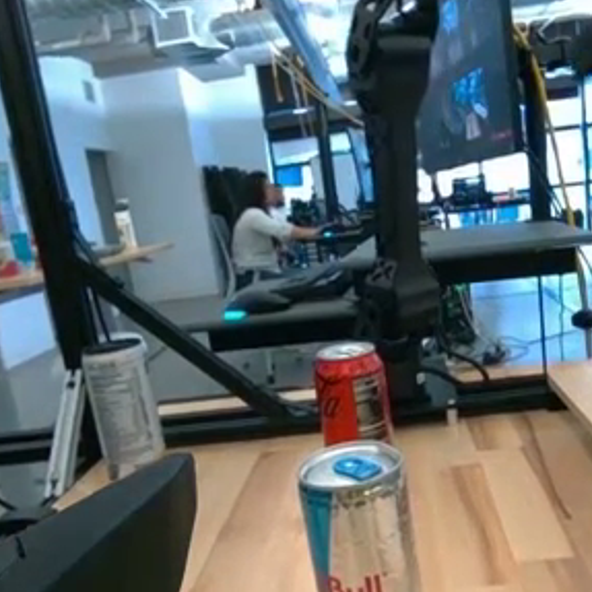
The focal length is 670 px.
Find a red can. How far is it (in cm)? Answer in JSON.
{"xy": [349, 368], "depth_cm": 59.5}
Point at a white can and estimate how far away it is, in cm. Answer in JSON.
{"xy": [120, 395], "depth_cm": 60.4}
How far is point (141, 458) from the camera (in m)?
0.623
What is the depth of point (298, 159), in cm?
486.5
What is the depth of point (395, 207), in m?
0.702
